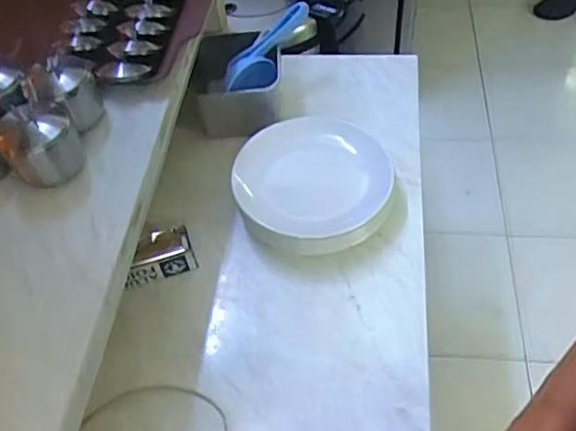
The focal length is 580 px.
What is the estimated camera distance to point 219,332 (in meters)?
0.776

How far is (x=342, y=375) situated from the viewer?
734mm

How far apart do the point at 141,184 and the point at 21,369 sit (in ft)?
0.811

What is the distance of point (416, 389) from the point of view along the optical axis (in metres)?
0.716

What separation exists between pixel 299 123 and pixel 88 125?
0.339 metres

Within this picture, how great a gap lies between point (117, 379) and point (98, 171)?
0.863 feet

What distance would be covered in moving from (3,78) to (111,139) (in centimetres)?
16.6

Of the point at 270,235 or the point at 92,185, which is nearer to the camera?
the point at 92,185

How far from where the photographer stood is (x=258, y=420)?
2.334 feet

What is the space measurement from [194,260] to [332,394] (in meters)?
0.283

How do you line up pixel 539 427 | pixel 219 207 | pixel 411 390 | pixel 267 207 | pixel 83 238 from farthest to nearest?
pixel 219 207 > pixel 267 207 > pixel 411 390 > pixel 83 238 > pixel 539 427

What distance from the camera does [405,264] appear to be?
2.708 feet

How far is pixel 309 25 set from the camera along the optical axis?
1.146 m

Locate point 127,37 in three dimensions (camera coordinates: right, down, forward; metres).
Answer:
(-0.215, -0.239, 0.782)

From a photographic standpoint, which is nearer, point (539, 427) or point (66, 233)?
point (539, 427)

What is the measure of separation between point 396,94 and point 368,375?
633 millimetres

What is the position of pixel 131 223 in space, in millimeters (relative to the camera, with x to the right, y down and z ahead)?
(-178, 9, 660)

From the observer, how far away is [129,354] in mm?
741

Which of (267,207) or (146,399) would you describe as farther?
(267,207)

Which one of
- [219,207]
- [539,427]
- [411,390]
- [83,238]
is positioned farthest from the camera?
[219,207]

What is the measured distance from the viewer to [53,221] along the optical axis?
0.639m

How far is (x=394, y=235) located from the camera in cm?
85.1

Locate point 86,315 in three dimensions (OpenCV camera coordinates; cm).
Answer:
(-20.0, 9.9, 57.6)
